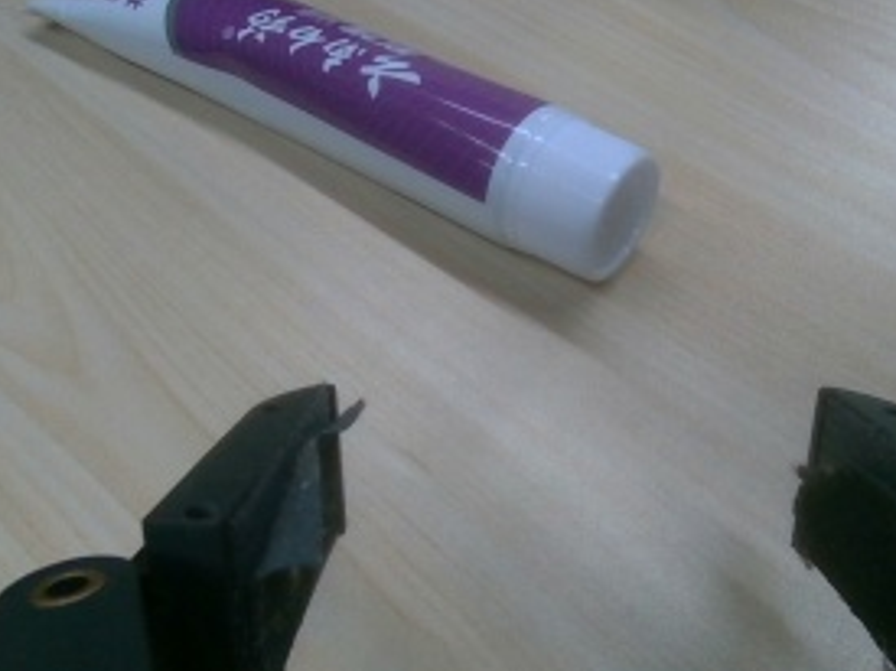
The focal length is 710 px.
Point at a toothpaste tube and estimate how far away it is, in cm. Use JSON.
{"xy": [477, 148], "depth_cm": 13.5}
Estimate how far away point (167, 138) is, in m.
0.186
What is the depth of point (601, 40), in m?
0.193
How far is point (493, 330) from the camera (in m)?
0.149
